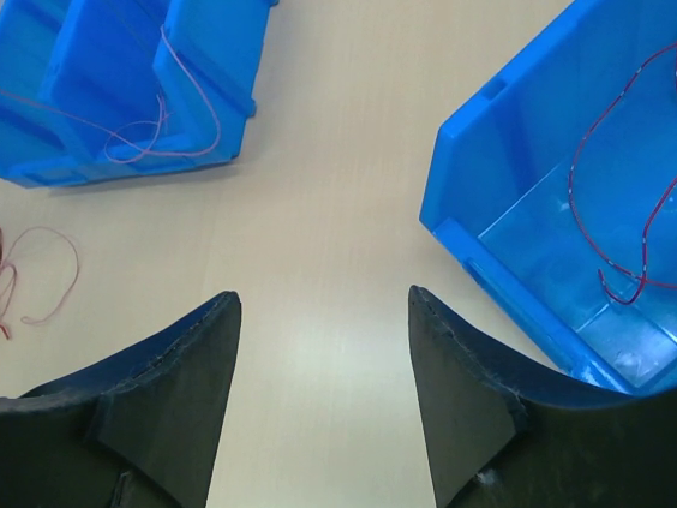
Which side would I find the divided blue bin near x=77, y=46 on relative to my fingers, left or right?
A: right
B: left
B

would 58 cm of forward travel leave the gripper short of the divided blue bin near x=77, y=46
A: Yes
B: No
B

